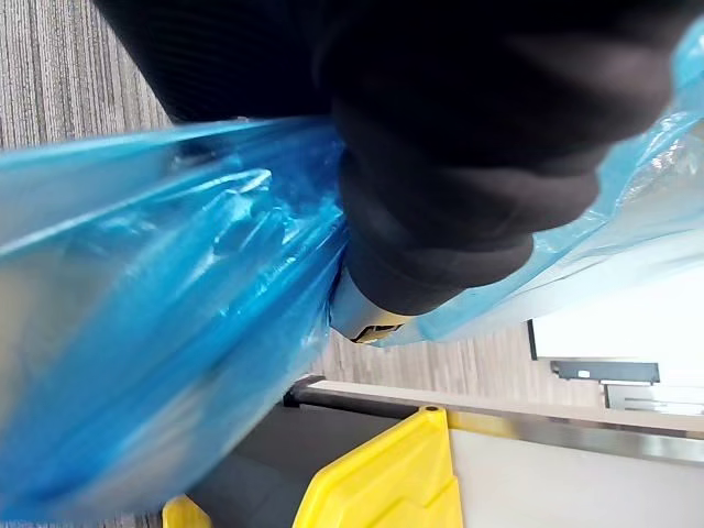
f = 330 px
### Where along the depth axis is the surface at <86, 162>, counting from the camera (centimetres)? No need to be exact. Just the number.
8

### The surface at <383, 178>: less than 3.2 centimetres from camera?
nope

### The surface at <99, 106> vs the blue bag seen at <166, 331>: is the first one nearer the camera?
nope

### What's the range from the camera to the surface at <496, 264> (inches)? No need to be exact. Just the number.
3

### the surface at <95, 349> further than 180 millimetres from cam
nope

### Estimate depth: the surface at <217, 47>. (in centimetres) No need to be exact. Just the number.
6

